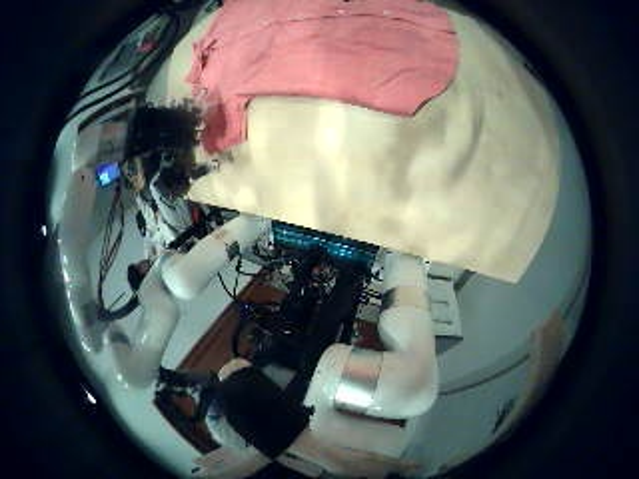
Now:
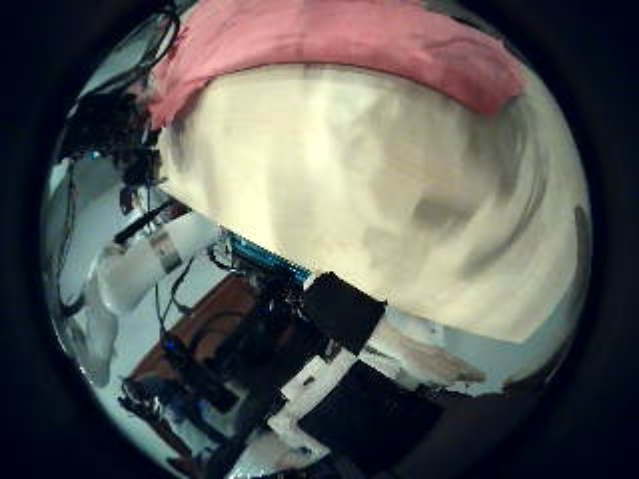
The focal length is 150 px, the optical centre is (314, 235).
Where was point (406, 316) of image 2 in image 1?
[405, 254]
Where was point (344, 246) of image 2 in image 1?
[359, 213]
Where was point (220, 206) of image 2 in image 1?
[274, 204]
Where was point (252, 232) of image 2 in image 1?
[300, 217]
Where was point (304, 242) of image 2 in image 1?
[336, 216]
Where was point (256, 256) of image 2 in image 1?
[295, 241]
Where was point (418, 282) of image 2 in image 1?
[404, 227]
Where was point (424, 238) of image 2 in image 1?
[399, 201]
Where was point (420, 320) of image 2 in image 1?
[415, 256]
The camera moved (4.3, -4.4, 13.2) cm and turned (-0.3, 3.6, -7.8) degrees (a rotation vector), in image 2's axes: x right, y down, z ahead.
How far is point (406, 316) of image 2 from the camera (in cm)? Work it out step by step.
In image 1: (405, 254)
Lens distortion: too large to triangulate
Depth ≈ 16.6 cm
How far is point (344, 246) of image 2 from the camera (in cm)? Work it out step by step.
In image 1: (359, 213)
Lens distortion: small
Corrected for the turn = (359, 213) rotated by (0.3, -3.6, 7.8) degrees = (352, 218)
Disparity in y = 218 - 246 = -28 px
Pixels from centre = 218 - 235 = -17 px
Depth = (focal length × move down - pixels from centre × move ahead) / disparity = (150 × (-4.4) - (-17) × 13.2) / (-28) = (-660 - (-224.4)) / (-28) = -435.6 / (-28) = 15.6 cm
